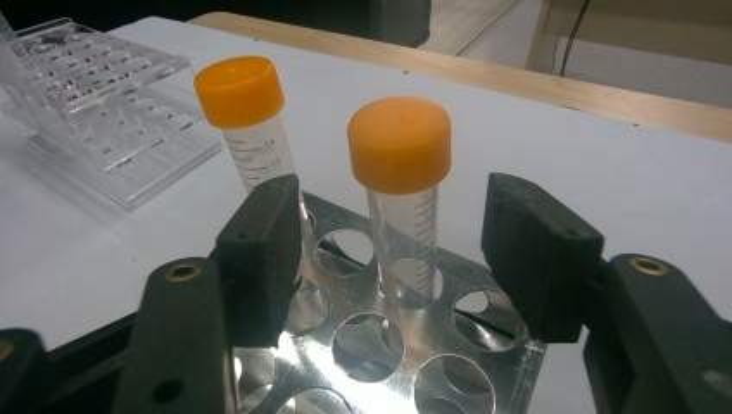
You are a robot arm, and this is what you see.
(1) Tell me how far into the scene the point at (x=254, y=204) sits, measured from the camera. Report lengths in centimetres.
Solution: Approximately 8.4 cm.
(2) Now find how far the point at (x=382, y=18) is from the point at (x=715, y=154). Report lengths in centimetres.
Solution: It's about 148.0 cm.
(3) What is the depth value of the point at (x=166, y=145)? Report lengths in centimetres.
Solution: I'd estimate 28.3 cm.
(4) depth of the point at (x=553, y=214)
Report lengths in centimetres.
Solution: Somewhere near 7.8 cm.
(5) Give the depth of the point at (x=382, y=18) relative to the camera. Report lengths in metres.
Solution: Estimated at 1.534 m.
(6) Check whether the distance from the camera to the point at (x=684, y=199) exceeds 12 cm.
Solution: yep
